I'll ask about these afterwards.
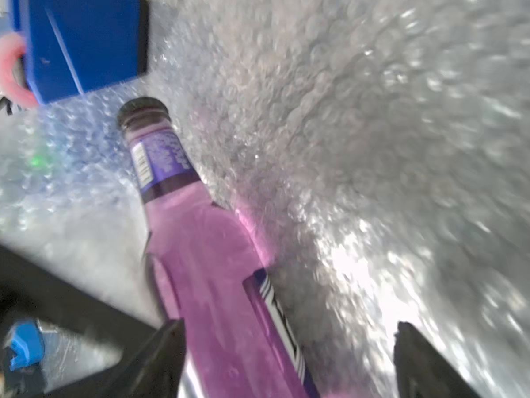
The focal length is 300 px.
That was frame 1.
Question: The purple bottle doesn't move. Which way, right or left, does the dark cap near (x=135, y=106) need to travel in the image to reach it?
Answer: right

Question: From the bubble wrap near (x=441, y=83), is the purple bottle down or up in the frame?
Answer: down

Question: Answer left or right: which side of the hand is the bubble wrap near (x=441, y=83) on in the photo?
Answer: right

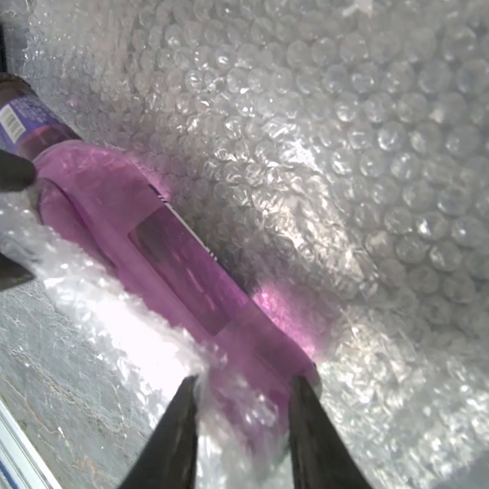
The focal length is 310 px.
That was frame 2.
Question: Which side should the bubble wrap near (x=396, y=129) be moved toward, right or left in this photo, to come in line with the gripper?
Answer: left

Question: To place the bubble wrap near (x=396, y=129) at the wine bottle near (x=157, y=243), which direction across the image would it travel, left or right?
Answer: left

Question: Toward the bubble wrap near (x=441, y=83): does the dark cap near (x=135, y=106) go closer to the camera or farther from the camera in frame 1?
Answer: closer

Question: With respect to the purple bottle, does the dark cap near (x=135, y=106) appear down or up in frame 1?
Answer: up

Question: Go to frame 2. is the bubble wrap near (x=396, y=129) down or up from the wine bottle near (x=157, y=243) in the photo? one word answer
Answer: up

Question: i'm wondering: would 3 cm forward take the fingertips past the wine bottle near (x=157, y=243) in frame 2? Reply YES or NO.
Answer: NO

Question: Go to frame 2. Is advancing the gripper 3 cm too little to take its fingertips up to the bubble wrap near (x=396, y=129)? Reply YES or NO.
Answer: YES

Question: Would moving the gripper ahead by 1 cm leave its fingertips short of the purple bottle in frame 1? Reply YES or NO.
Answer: YES

